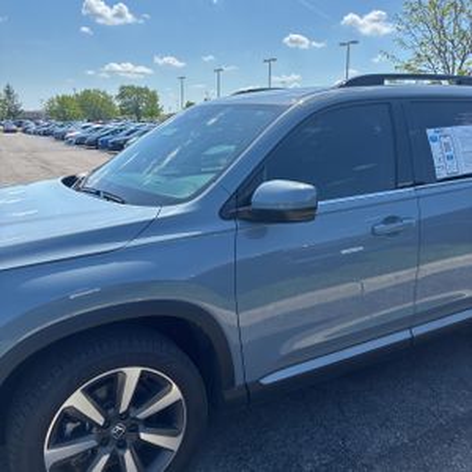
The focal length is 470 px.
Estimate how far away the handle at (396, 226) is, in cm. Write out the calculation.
Edge pixels: (371, 228), (415, 223)
Real size ≈ 20.4 cm
Size in the image = sqrt((415 - 371)^2 + (228 - 223)^2) = 44 px
Distance = focal length * real size / size in the image = 470 * 20.4 / 44 = 217.9 cm
